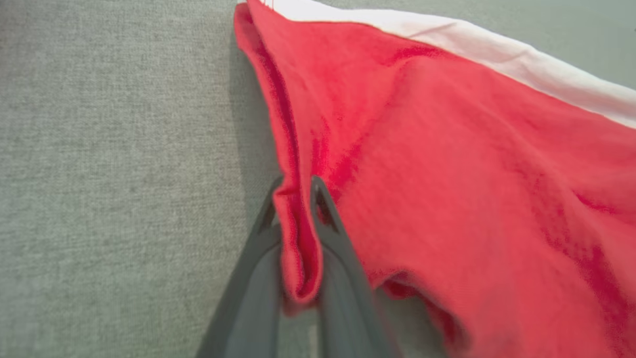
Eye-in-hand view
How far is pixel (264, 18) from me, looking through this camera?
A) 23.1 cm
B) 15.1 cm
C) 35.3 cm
B
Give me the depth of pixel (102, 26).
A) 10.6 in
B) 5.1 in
B
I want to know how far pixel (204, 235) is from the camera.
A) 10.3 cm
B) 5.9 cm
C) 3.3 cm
A
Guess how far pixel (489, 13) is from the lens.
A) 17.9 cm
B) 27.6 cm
B
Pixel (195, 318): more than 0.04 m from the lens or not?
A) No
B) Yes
B
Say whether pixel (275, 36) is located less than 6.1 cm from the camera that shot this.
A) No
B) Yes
A
